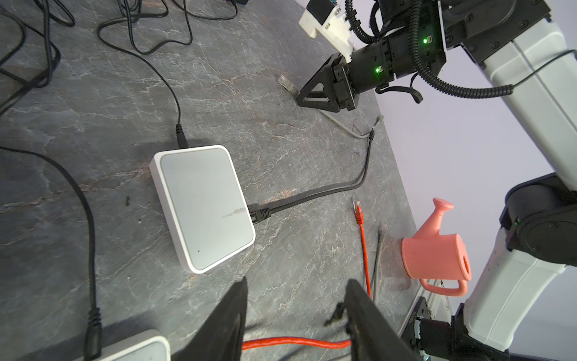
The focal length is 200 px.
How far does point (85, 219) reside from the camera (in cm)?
14.9

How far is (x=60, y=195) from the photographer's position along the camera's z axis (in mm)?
144

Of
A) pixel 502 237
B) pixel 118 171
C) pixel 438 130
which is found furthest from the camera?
pixel 438 130

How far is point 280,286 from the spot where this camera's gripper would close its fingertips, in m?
0.171

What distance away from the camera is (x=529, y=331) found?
562mm

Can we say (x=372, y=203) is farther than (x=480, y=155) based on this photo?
No

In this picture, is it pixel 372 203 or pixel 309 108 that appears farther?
pixel 372 203

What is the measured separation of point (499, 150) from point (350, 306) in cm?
73.0

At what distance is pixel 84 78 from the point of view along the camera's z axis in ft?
0.557

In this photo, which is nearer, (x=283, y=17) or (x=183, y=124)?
(x=183, y=124)

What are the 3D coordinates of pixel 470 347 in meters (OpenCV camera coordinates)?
(0.314, 0.279, 0.357)

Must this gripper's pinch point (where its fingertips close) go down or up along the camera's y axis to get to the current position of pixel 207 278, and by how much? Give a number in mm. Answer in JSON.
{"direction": "down", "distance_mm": 40}

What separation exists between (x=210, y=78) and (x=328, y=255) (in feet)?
0.950

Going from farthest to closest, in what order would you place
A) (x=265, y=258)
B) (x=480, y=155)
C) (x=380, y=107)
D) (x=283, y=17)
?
(x=380, y=107)
(x=480, y=155)
(x=283, y=17)
(x=265, y=258)

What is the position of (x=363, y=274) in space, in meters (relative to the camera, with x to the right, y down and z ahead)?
(0.132, 0.167, 0.375)

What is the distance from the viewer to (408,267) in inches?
19.77

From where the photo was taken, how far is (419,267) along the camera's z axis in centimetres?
48.8

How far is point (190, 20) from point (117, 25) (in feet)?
0.283

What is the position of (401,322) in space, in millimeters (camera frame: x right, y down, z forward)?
(228, 284, 425)

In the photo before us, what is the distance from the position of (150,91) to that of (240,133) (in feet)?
0.332

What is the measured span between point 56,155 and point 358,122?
546mm

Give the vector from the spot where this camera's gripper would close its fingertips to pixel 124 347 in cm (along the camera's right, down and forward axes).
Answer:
(-11.0, 5.4, 4.0)

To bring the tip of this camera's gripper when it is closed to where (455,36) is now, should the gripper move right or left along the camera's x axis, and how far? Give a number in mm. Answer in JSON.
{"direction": "right", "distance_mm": 179}

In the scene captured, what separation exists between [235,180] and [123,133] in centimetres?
10.4

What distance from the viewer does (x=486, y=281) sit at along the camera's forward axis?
316mm

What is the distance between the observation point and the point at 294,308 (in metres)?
0.254

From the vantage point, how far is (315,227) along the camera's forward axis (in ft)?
1.048
